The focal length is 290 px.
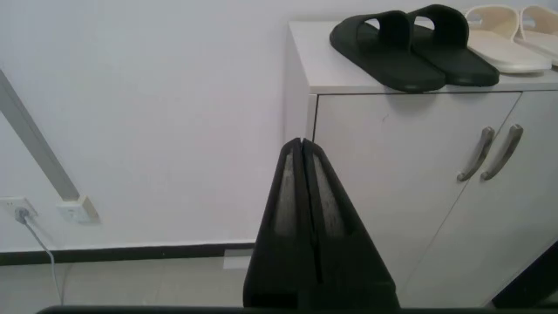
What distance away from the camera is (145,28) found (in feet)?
1.813

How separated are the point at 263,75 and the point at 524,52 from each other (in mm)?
440

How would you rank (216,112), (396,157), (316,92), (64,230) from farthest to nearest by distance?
1. (64,230)
2. (216,112)
3. (396,157)
4. (316,92)

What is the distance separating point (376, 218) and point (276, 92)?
0.346m

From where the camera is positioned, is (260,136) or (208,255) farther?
(208,255)

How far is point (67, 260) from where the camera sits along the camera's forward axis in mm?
987

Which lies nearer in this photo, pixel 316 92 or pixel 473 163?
pixel 316 92

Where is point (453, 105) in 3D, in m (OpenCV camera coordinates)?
(0.227, -0.069, 0.358)

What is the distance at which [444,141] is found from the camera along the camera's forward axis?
1.296 ft

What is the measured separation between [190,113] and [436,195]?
0.538 metres

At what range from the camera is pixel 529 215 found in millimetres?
534

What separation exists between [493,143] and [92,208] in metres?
0.979

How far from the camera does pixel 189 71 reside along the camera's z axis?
0.610 meters

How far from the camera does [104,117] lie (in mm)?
662

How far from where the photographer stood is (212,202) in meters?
0.864

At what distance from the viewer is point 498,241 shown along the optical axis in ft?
1.887

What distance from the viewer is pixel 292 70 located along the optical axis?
48.9 centimetres

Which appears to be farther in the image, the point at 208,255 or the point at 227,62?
the point at 208,255

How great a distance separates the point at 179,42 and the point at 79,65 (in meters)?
0.216

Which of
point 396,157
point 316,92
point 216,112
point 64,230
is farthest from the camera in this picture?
point 64,230

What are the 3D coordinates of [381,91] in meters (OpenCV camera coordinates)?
(0.125, -0.082, 0.336)

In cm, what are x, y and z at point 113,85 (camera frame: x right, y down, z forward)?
(-35.4, -16.3, 61.7)

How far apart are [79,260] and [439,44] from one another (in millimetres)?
1214
